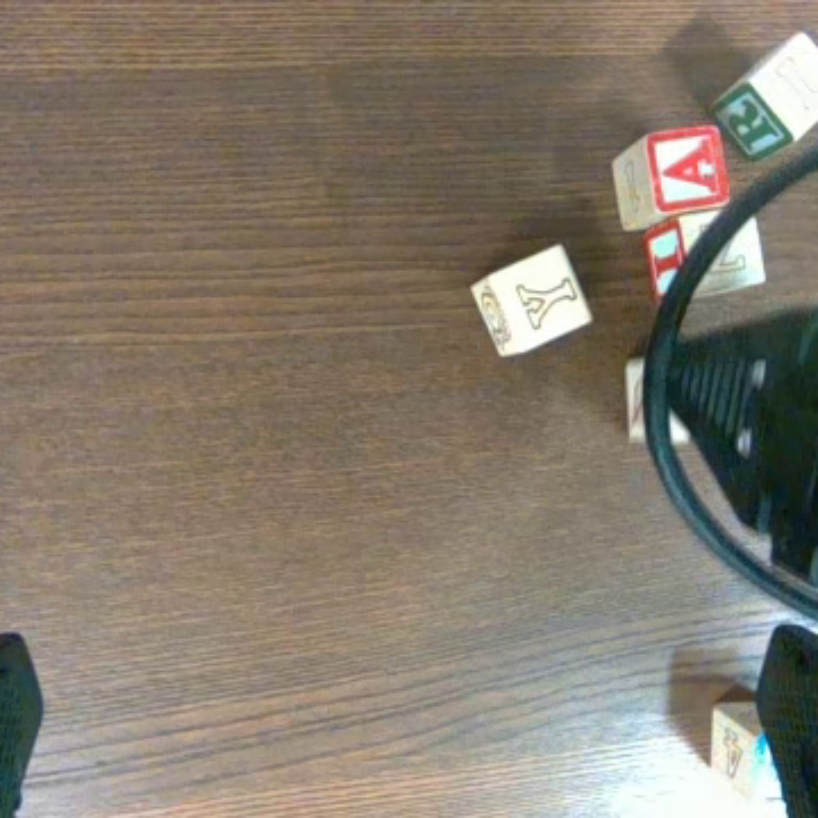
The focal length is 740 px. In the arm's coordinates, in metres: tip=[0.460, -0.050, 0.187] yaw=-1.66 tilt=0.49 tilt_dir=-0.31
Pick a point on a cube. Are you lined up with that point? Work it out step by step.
Cube: pixel (773, 105)
Going straight down, the gripper lands at: (343, 505)
Offset right in the picture ≈ 0.160 m
Offset up in the picture ≈ 0.153 m
Picture right, in the arm's axes = (cos(yaw), sin(yaw)) = (cos(-1.66), sin(-1.66)) = (-0.089, -0.996)
Picture up, in the arm's axes = (-sin(yaw), cos(yaw)) = (0.996, -0.089)
Move = offset right × picture right + offset up × picture up = 0.160 × (-0.089, -0.996) + 0.153 × (0.996, -0.089) = (0.138, -0.173) m
Target = tip + move = (0.460, -0.050) + (0.138, -0.173) = (0.598, -0.223) m
Length of the move = √(0.138² + (-0.173)²) = 0.221 m
Lined up (within 0.02 m)? 0.221 ≥ 0.02, so no
